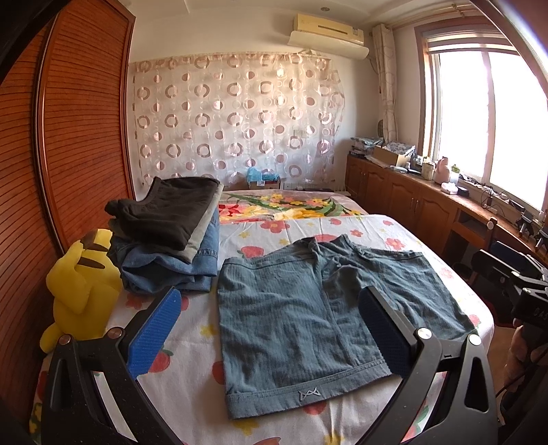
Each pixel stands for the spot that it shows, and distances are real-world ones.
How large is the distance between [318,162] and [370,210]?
2.515 ft

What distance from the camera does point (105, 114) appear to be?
0.706 meters

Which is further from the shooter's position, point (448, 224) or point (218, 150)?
point (218, 150)

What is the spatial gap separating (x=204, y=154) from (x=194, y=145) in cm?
15.0

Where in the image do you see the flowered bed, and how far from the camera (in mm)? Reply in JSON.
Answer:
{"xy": [191, 345], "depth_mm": 226}

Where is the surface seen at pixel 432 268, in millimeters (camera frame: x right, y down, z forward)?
(344, 79, 347)

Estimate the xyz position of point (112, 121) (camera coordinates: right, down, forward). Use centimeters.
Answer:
(-82.4, -58.4, 78.3)

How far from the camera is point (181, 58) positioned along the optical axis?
1462 mm

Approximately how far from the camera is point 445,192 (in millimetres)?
1113

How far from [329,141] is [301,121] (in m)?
0.380

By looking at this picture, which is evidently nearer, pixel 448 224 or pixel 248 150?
pixel 448 224

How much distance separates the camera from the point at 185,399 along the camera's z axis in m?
0.161

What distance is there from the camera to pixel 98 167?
73.1 centimetres

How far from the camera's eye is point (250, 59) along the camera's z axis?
1.603 m

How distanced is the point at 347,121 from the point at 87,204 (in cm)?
243.8

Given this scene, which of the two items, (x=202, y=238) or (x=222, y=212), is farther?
(x=222, y=212)

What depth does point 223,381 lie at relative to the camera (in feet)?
0.620

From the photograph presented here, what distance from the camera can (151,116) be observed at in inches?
66.50
